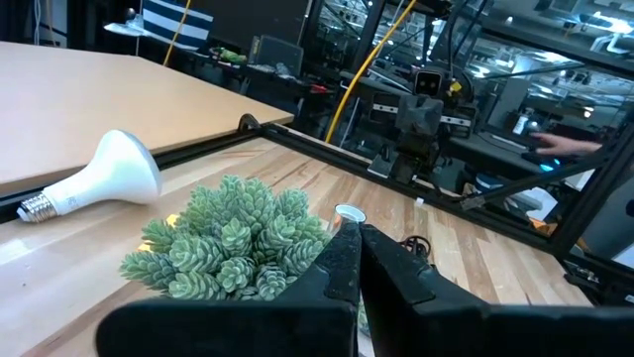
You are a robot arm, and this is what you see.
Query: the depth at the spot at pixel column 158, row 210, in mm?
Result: Maybe 378 millimetres.
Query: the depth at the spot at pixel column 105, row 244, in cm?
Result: Roughly 30.4 centimetres from the viewpoint.
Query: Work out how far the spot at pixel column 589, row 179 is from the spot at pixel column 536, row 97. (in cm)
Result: Roughly 274.6 centimetres.
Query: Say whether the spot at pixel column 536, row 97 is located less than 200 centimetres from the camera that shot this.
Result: No.
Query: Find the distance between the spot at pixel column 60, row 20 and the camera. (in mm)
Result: 3161 millimetres or so.
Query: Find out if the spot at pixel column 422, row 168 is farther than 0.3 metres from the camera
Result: Yes.
